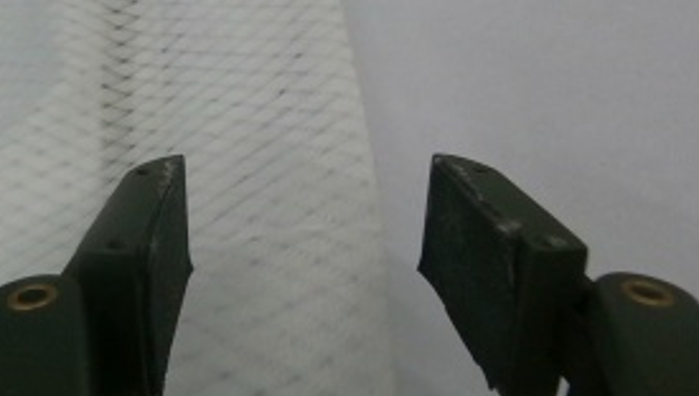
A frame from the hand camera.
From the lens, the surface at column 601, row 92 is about 16.7 cm away.
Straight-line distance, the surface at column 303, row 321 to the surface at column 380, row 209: 3.8 cm.
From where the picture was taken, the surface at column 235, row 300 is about 15.1 cm away.
